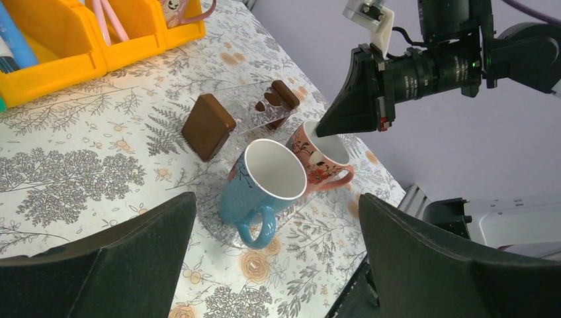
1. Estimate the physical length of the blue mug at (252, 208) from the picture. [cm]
11.3cm.
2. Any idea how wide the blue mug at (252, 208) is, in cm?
7.1cm.
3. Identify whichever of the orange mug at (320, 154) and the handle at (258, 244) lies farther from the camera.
The orange mug.
